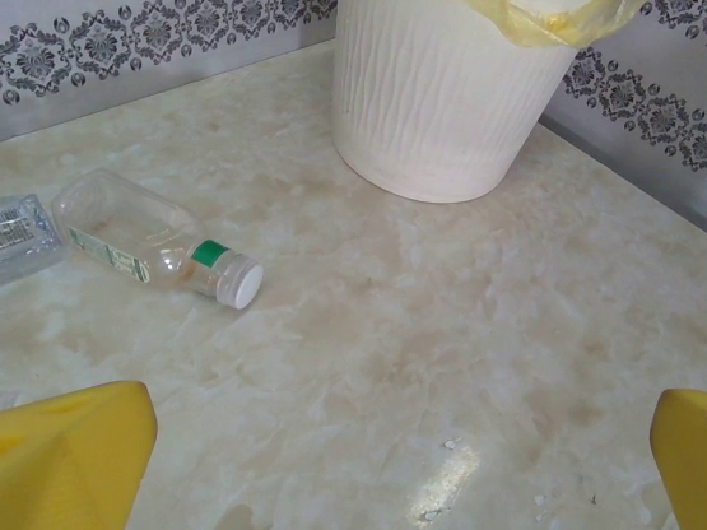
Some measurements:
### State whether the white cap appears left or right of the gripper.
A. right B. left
B

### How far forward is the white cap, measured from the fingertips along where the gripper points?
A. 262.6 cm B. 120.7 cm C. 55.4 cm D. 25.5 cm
D

